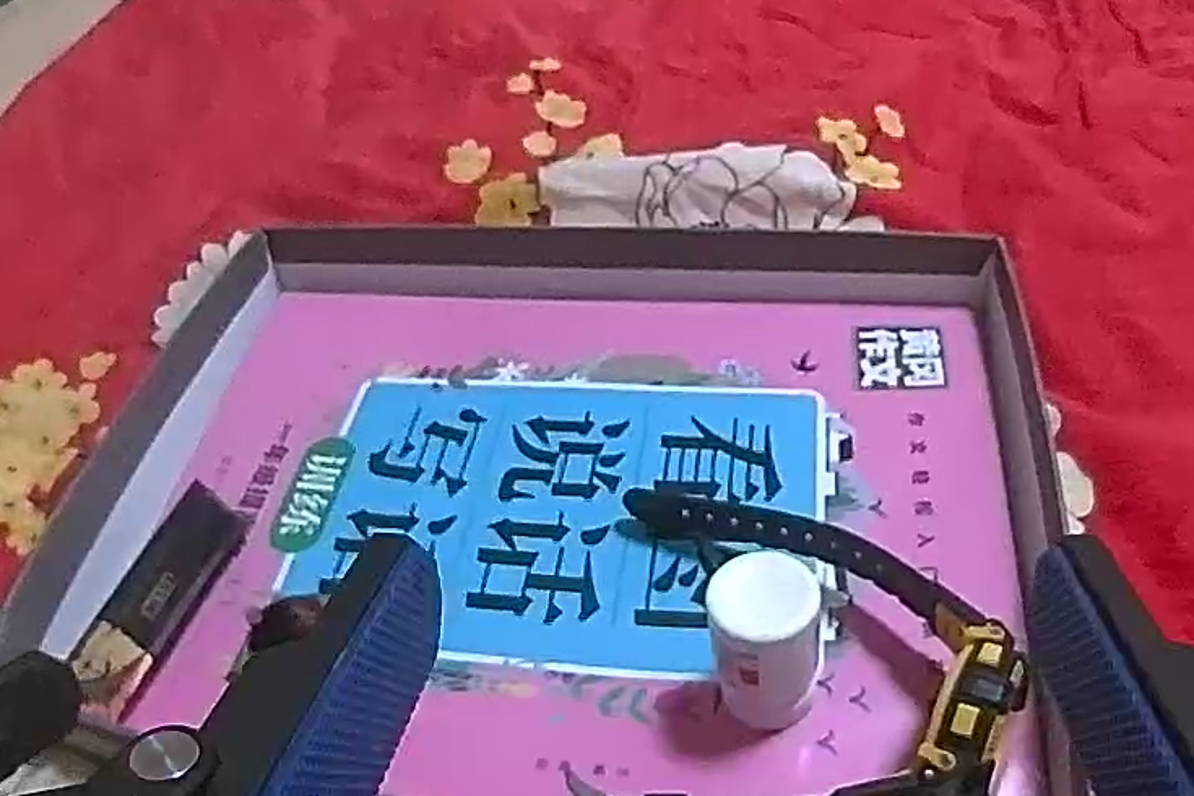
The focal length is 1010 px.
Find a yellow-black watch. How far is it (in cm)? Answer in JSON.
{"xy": [964, 707], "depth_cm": 20.3}
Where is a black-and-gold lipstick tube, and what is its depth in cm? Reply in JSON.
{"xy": [163, 601], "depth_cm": 25.4}
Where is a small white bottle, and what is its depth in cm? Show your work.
Pixel: (762, 632)
Opposite edges: (712, 650), (826, 631)
Apparent size = sqrt((826 - 712)^2 + (650 - 631)^2) = 116 px
Real size: about 2.7 cm
Depth = focal length * real size / apparent size = 1010 * 2.7 / 116 = 23.5 cm
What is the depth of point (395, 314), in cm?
38.4
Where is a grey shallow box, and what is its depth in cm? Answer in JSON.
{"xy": [1017, 384], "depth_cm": 31.9}
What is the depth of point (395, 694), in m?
0.096
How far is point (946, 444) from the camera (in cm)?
32.3
